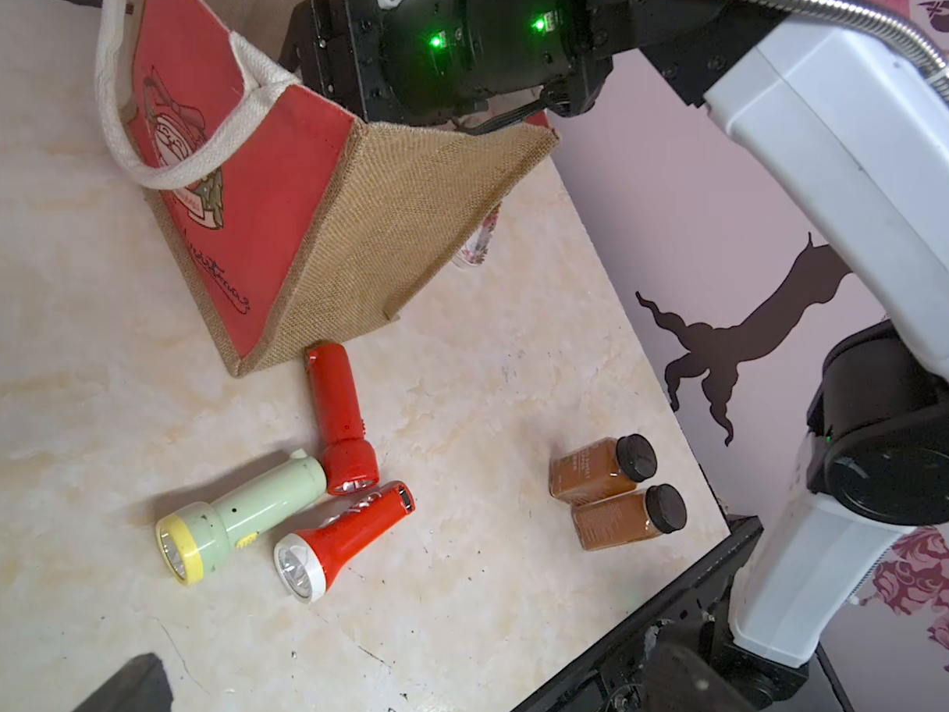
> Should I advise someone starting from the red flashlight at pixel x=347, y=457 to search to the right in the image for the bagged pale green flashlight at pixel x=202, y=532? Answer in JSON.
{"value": "no"}
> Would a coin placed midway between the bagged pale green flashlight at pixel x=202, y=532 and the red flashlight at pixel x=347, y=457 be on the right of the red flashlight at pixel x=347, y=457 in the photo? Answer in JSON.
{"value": "no"}
